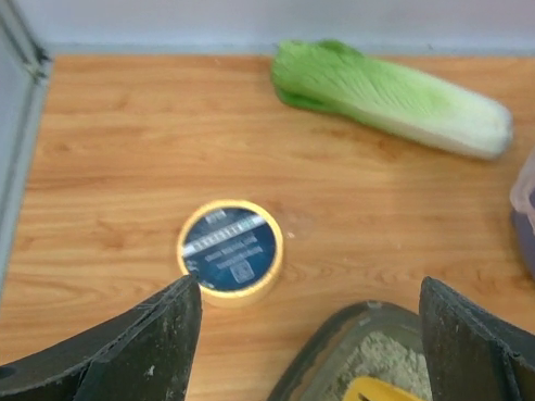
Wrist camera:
Of the two, the tape roll at (229,239) and the litter box at (370,317), the one nearest the camera is the litter box.
A grasp on the tape roll at (229,239) requires a jaw opening of about 10.4 cm.
